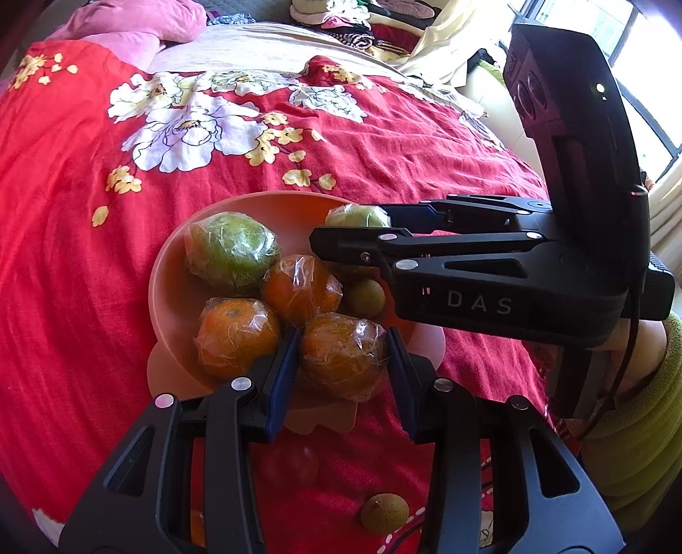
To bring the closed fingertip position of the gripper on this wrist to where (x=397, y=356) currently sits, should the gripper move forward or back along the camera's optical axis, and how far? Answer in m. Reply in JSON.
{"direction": "back", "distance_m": 0.034}

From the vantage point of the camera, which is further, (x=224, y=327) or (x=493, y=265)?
(x=224, y=327)

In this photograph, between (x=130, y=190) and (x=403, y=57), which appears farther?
(x=403, y=57)

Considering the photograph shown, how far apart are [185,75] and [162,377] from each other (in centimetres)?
43.7

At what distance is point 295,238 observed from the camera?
168mm

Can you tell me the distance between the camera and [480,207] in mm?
130

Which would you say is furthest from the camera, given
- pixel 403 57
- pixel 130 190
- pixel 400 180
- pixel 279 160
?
pixel 403 57

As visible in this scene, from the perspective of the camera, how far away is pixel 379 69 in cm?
61.3

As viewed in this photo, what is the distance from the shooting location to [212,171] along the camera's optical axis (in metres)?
0.180

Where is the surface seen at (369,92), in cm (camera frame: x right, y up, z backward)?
(4.4, 28.0, -33.6)

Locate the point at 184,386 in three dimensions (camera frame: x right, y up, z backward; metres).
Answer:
(-0.071, -0.052, -0.096)

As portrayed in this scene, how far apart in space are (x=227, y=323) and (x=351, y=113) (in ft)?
1.015

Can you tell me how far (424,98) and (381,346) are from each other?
0.547 meters

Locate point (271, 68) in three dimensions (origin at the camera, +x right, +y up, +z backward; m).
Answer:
(-0.144, 0.423, -0.409)

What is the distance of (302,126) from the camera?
9.00 inches

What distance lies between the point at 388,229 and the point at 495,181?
268 mm

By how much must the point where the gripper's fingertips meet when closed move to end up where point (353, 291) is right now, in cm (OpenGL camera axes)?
(0.7, 2.4, -1.4)

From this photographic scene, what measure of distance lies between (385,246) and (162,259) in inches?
4.66

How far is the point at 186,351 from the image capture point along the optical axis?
106 millimetres

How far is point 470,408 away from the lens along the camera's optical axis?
0.206ft

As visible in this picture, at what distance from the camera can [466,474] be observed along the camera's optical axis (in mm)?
42

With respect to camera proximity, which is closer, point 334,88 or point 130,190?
point 130,190

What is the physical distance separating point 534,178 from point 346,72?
399mm

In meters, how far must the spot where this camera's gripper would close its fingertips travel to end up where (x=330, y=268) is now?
0.039

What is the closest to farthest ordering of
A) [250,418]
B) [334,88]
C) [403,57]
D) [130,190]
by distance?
[250,418] → [130,190] → [334,88] → [403,57]

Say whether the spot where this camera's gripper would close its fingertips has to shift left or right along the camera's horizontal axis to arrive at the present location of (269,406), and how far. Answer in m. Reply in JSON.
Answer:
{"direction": "left", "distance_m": 0.021}

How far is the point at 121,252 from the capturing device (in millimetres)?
120
